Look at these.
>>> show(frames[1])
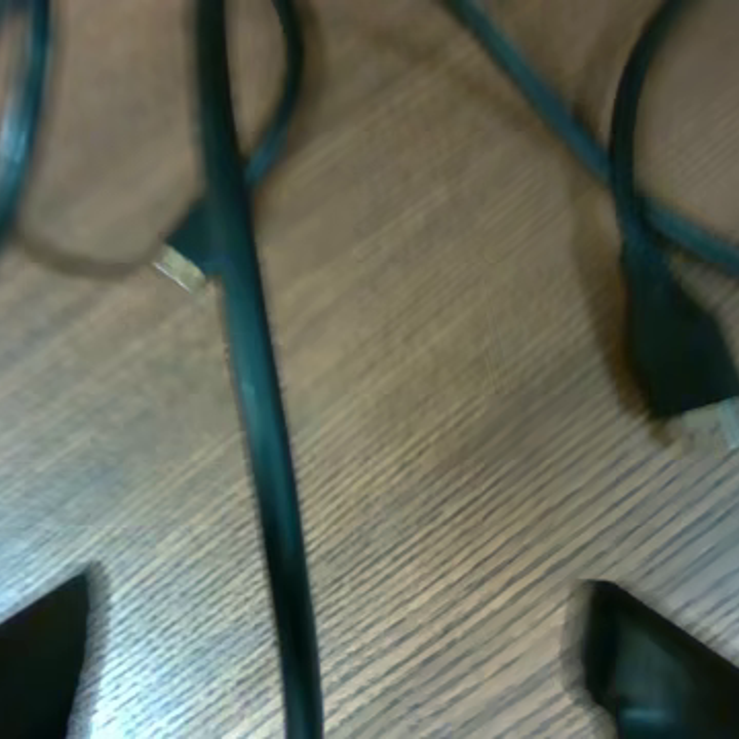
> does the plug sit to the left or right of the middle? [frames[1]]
right
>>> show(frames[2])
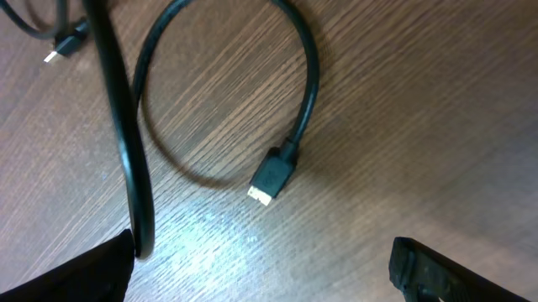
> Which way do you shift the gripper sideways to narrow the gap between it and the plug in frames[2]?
left
